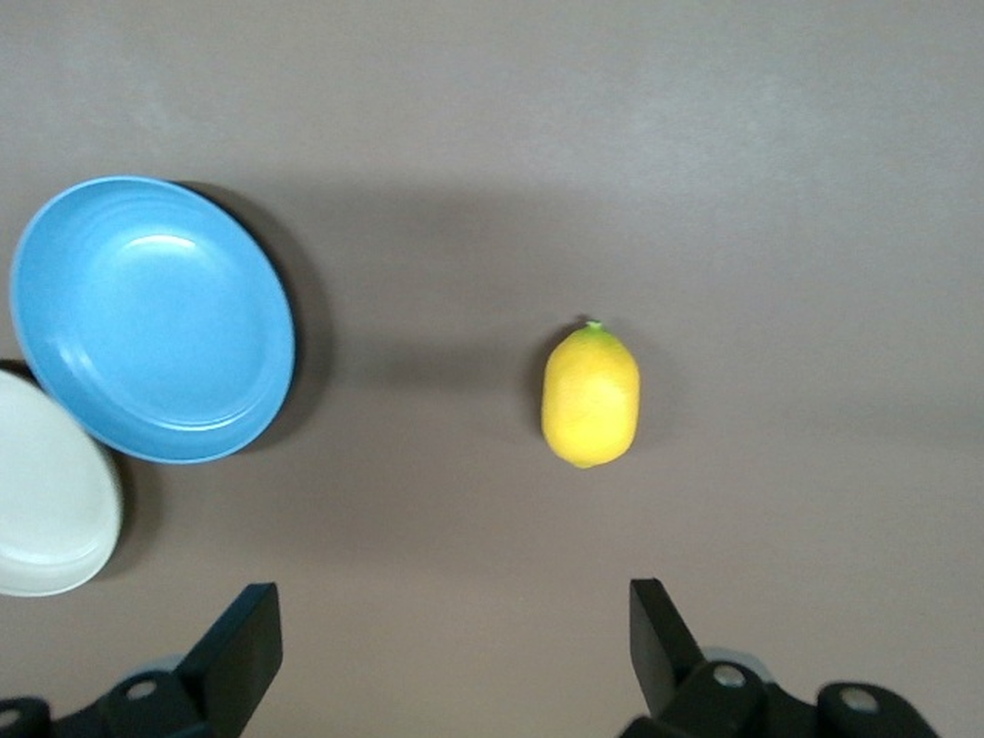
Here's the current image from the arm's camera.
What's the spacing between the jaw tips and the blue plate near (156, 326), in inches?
Close to 13.7 inches.
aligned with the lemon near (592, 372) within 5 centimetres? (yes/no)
No
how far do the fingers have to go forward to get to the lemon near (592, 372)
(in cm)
It's 18.2 centimetres.
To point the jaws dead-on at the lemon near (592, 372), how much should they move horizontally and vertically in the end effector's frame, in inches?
Move 2.7 inches to the right and 1.5 inches up.
